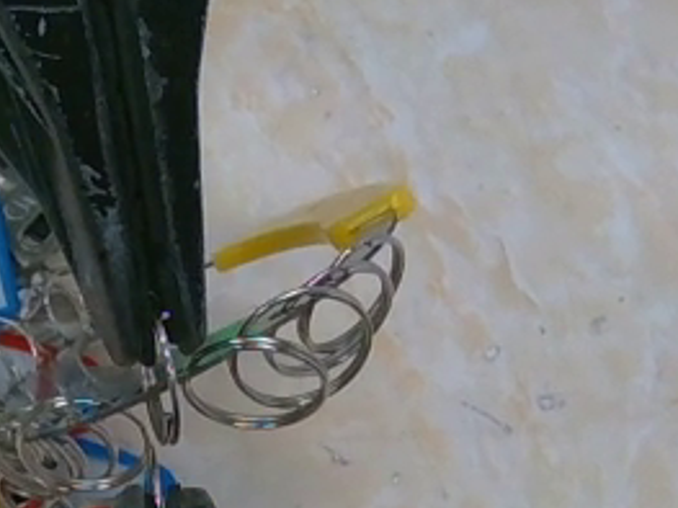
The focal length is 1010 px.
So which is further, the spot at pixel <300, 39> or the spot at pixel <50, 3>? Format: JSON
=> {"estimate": "spot at pixel <300, 39>"}
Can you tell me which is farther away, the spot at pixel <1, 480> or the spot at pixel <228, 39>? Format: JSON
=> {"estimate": "spot at pixel <228, 39>"}
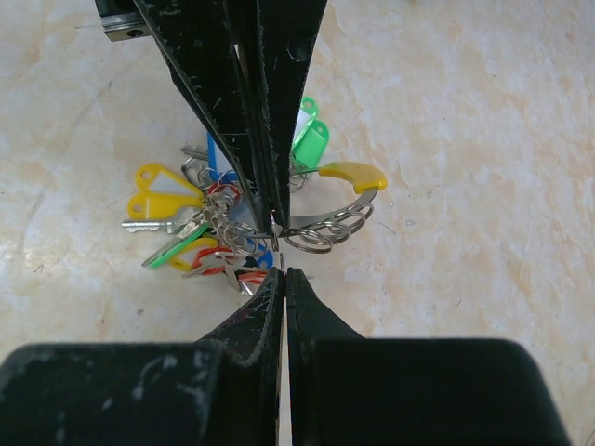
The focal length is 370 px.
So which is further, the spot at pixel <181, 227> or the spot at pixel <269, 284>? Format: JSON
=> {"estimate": "spot at pixel <181, 227>"}
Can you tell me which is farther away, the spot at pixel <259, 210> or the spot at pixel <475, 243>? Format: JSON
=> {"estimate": "spot at pixel <475, 243>"}
